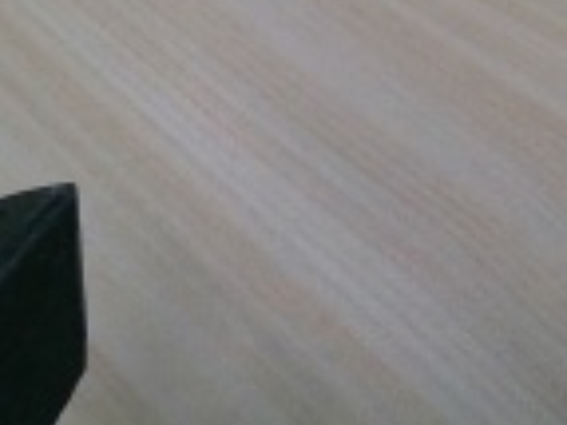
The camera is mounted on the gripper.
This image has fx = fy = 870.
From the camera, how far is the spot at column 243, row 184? Roughly 5.5 inches from the viewpoint.
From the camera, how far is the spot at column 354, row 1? Roughly 6.2 inches from the viewpoint.
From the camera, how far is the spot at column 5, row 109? Roughly 5.9 inches from the viewpoint.
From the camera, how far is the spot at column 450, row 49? Roughly 6.0 inches from the viewpoint.
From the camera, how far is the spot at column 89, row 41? Roughly 6.2 inches from the viewpoint.
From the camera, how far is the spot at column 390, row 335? Roughly 5.0 inches from the viewpoint.
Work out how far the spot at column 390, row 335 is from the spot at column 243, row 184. Close to 1.3 inches.
